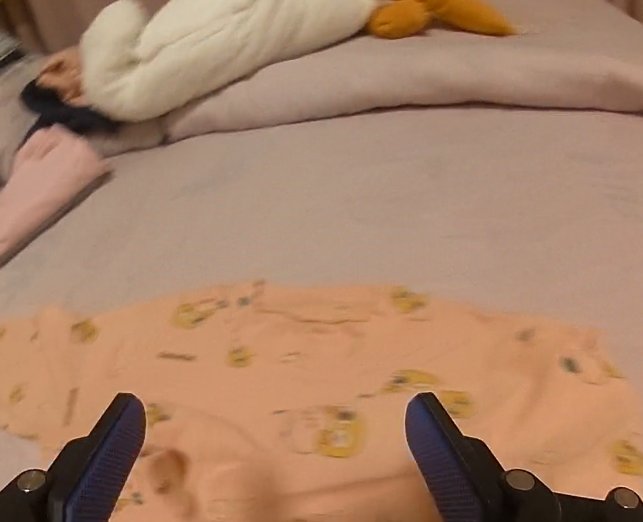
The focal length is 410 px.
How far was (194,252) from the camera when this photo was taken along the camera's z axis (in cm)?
38.0

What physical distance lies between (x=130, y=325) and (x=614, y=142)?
57.3 cm

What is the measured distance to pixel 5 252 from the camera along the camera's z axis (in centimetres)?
45.9

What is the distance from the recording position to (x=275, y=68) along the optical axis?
1.838 ft

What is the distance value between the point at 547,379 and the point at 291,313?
181 millimetres

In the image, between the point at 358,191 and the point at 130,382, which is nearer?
the point at 130,382

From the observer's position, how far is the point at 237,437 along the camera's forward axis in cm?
22.2

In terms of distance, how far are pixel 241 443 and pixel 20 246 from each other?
491mm

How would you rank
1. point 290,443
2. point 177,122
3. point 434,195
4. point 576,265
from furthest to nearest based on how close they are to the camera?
point 177,122
point 434,195
point 576,265
point 290,443

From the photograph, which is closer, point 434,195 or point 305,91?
point 434,195

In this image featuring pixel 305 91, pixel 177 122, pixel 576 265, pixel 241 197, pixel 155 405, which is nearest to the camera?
pixel 155 405

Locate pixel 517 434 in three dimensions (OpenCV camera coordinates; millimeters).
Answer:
(111, 92, 192)

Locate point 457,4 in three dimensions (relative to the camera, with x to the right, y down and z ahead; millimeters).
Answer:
(254, -460, 598)

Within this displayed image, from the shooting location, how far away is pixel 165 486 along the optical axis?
0.205 m

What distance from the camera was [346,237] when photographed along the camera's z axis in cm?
35.3

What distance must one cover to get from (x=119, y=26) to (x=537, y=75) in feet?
2.008

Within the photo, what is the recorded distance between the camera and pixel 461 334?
24.9 centimetres

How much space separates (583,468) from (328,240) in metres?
0.266

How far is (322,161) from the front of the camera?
0.464m

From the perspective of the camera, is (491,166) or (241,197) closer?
(491,166)

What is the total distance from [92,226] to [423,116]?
456 millimetres

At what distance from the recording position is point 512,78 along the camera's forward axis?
0.454 metres

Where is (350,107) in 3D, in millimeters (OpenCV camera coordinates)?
(43, -210, 528)
